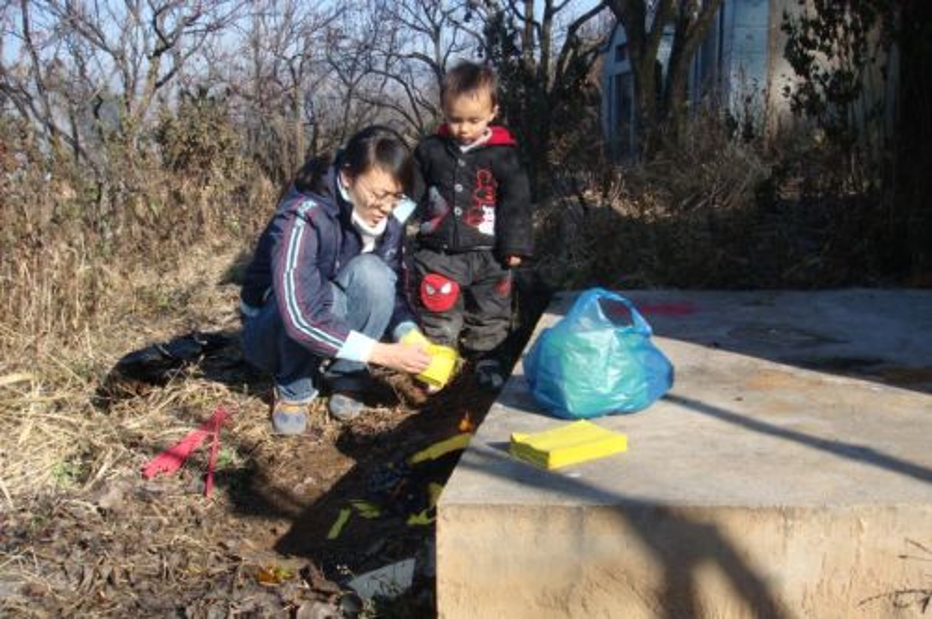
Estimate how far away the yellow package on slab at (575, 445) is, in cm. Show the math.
Edges: (514, 455), (624, 434)
Physical size ≈ 27.2 cm
Size in pixels = √((624 - 514)² + (455 - 434)²) = 112 px
Focal length ≈ 930 px
Distance = focal length × physical size / size in pixels = 930 × 27.2 / 112 = 225.9 cm
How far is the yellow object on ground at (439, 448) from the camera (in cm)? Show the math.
Edges: (408, 460), (470, 436)
Physical size ≈ 20.2 cm
Size in pixels = √((470 - 408)² + (460 - 436)²) = 66 px
Distance = focal length × physical size / size in pixels = 930 × 20.2 / 66 = 284.6 cm
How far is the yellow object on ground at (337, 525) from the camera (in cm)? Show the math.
Edges: (348, 507), (330, 539)
Physical size ≈ 10.8 cm
Size in pixels = √((348 - 330)² + (539 - 507)²) = 37 px
Distance = focal length × physical size / size in pixels = 930 × 10.8 / 37 = 271.5 cm
